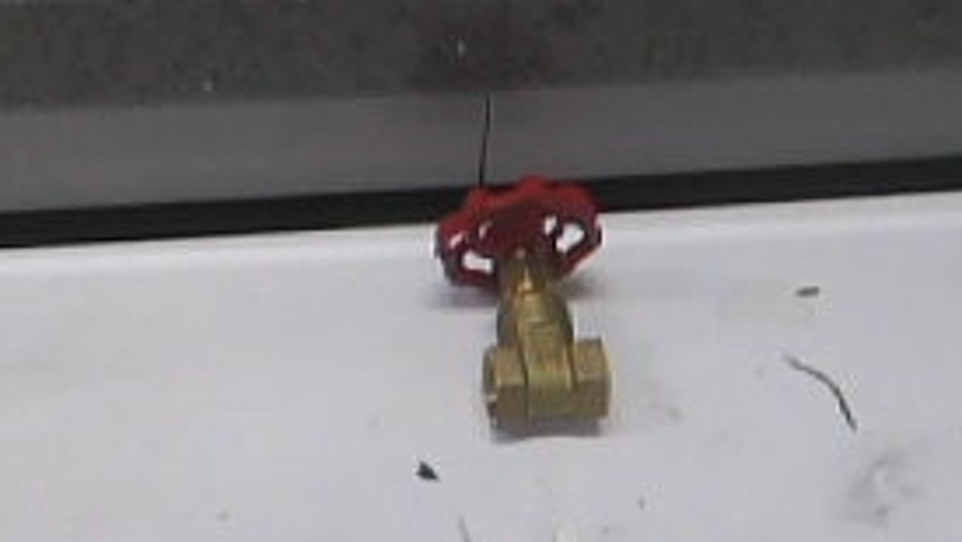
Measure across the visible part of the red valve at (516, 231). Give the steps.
Real size ≈ 4.8 cm
Edges: (440, 244), (595, 218)
Size in pixels = √((595 - 440)² + (244 - 218)²) = 157 px
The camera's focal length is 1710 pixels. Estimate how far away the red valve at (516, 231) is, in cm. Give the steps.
Distance from the camera = focal length × real size / size in pixels = 1710 × 4.8 / 157 = 52.3 cm
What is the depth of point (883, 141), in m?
0.569
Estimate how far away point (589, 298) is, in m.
0.545
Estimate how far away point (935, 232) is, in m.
0.567
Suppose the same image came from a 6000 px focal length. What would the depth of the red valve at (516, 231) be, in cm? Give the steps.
Distance from the camera = focal length × real size / size in pixels = 6000 × 4.8 / 157 = 183.4 cm
